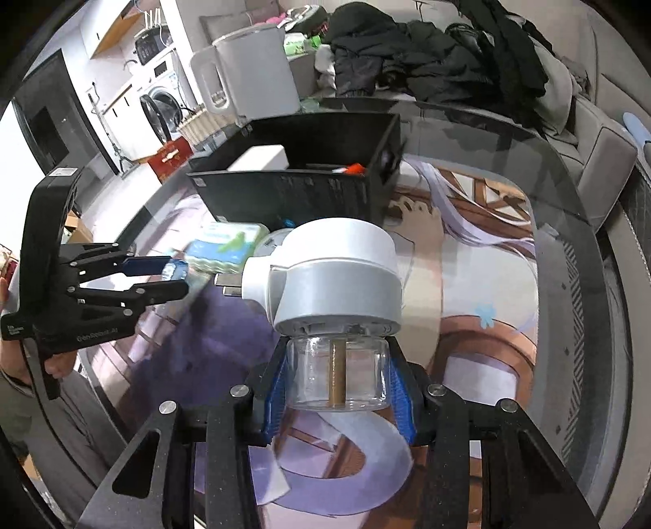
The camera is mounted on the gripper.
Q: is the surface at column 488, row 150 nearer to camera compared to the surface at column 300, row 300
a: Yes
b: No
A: b: No
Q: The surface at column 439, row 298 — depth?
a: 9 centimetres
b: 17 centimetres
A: b: 17 centimetres
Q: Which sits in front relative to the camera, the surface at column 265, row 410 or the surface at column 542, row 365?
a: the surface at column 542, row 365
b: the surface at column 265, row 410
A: b: the surface at column 265, row 410
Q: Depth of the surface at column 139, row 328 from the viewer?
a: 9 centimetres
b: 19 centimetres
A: b: 19 centimetres
